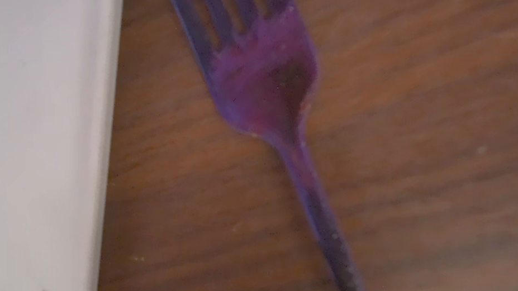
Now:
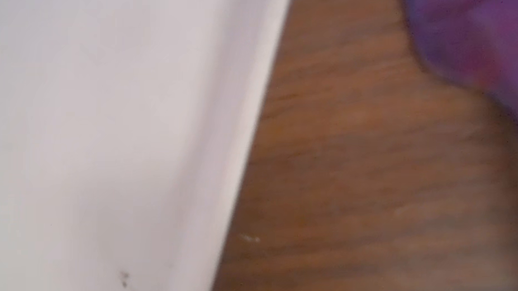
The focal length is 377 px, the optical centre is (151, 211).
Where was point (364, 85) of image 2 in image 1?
[197, 136]
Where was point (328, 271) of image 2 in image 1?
[193, 279]
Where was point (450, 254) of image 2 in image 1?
[272, 257]
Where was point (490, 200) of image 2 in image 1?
[294, 212]
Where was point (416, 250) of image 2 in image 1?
[250, 256]
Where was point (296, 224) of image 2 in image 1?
[167, 246]
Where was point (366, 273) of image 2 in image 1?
[219, 279]
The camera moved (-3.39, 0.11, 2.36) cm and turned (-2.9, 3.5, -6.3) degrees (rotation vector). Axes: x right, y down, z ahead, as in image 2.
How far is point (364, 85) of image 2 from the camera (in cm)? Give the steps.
Same point in image 1: (197, 136)
Lens distortion: small, but non-square pixels can throw off triangulation
Estimated depth ≈ 7.5 cm
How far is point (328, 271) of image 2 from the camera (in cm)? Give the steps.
Same point in image 1: (193, 279)
Lens distortion: small
Corrected for the turn = (193, 279) rotated by (2.9, -3.5, 6.3) degrees = (163, 262)
Disparity in x = 163 - 328 = -165 px
Pixels from centre = 163 - 151 = 12 px
Depth = (focal length × move right - pixels from centre × move ahead) / disparity = (377 × (-3.39) - 12 × 2.36) / (-165) = (-1278.03 - 28.32) / (-165) = -1306.35 / (-165) = 7.9 cm
